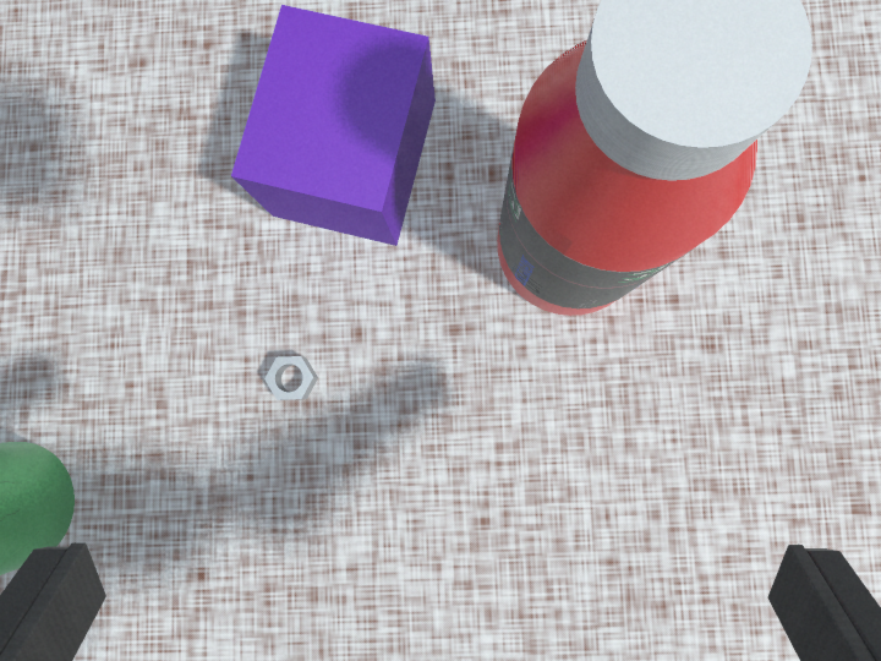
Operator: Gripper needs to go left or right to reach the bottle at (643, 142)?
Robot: Easy: right.
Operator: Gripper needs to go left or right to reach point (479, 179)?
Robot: Easy: right.
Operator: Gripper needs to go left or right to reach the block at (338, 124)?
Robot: Easy: left.
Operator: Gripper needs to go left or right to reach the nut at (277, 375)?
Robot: Easy: left.
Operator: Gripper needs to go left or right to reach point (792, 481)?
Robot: Easy: right.
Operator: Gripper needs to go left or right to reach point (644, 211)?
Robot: Easy: right.
